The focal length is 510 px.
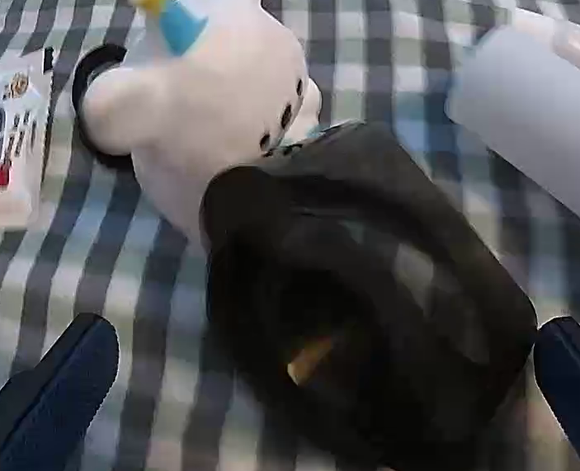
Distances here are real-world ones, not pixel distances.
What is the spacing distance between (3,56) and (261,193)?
0.399 ft

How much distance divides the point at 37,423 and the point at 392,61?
120 mm

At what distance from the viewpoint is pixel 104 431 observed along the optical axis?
10.1cm

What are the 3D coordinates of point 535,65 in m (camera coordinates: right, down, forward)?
(0.052, -0.035, 0.093)

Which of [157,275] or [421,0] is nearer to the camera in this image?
[157,275]

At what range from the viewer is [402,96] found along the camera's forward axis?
0.413 ft

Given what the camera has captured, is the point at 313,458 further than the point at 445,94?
No

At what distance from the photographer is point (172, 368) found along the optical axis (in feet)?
0.35

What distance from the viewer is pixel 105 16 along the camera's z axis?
0.14 meters

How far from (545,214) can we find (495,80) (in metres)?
0.03

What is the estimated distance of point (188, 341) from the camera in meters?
0.11

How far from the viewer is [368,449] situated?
0.291 ft

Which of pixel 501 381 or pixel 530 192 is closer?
pixel 501 381

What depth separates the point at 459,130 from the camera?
0.12 m

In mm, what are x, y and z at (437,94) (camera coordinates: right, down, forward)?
(39, -36, 125)

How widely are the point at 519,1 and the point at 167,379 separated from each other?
5.64 inches

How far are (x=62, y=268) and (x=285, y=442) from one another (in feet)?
0.22

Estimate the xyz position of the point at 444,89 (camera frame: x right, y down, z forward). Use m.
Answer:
(0.041, -0.038, 0.125)

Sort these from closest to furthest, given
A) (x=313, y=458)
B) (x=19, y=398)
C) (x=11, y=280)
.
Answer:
(x=19, y=398) → (x=313, y=458) → (x=11, y=280)

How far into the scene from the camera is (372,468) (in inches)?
3.63

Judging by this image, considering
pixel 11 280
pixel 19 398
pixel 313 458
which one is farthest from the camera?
pixel 11 280

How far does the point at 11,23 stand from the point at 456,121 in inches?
5.90

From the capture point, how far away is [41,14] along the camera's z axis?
14.7cm
